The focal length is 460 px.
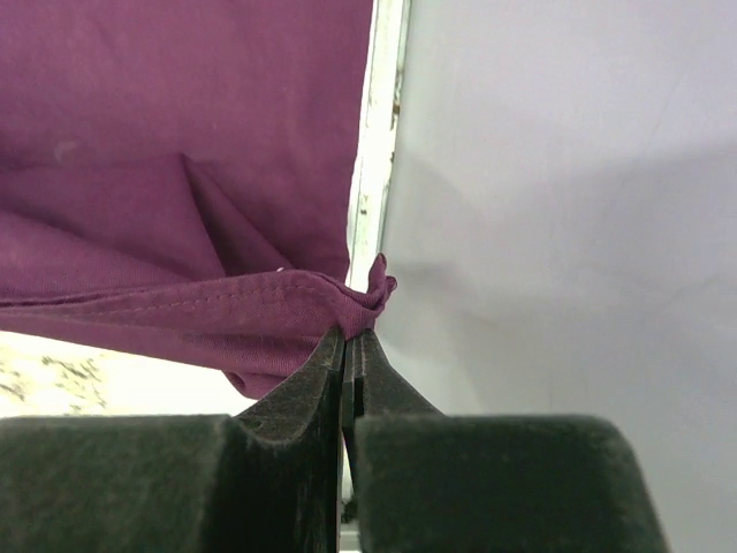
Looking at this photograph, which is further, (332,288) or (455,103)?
(455,103)

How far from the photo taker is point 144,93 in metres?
0.244

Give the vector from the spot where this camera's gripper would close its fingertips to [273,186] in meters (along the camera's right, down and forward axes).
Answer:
(-0.050, -0.072, 0.116)

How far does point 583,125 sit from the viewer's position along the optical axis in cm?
27.1

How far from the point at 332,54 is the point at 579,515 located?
0.875 feet

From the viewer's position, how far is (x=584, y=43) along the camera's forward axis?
26.1 centimetres

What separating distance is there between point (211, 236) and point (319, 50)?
0.407 ft

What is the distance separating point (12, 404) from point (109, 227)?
127 millimetres

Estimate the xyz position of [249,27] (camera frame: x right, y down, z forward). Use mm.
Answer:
(-66, -136, 244)

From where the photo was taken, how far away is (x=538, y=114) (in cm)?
27.3

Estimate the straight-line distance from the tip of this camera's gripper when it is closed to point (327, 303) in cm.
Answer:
2.6

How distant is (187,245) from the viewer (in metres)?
0.264

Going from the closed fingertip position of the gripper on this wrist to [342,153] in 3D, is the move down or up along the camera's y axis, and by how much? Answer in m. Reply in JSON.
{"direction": "up", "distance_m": 0.092}

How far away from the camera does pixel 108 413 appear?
282 mm

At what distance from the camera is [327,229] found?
0.913 ft

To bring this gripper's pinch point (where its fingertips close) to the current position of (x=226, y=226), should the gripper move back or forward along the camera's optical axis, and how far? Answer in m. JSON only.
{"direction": "forward", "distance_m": 0.119}

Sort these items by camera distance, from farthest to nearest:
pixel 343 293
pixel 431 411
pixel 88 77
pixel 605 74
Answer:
pixel 605 74, pixel 88 77, pixel 343 293, pixel 431 411

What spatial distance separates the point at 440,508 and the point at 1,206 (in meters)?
0.308

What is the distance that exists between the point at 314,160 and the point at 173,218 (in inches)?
3.47

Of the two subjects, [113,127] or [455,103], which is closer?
[113,127]

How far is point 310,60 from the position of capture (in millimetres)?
252

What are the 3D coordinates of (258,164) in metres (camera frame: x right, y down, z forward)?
(-0.065, -0.066, 0.261)

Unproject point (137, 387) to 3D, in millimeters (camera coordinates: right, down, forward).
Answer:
(-146, 68, 282)

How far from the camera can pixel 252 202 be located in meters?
0.267

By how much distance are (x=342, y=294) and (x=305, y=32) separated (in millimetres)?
165

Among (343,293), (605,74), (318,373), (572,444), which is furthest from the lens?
(605,74)

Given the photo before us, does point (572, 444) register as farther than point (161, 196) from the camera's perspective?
No
